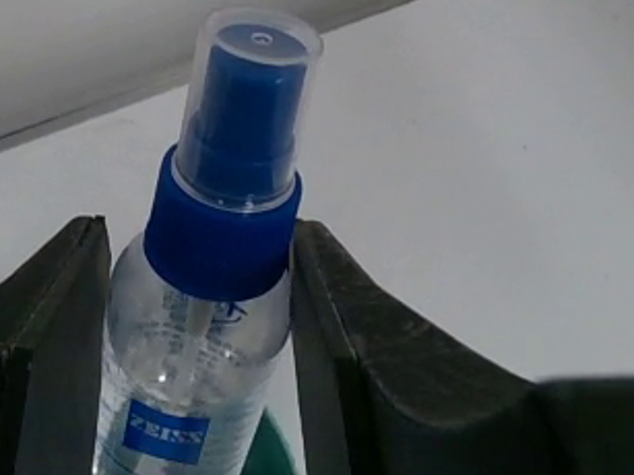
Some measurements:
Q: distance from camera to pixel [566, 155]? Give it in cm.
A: 50.6 cm
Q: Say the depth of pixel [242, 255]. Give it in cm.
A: 12.8 cm
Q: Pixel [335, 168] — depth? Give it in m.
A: 0.471 m
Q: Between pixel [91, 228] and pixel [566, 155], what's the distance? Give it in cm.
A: 42.1 cm
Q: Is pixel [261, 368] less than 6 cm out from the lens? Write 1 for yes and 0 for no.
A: 0
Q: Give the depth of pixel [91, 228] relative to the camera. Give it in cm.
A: 13.3 cm
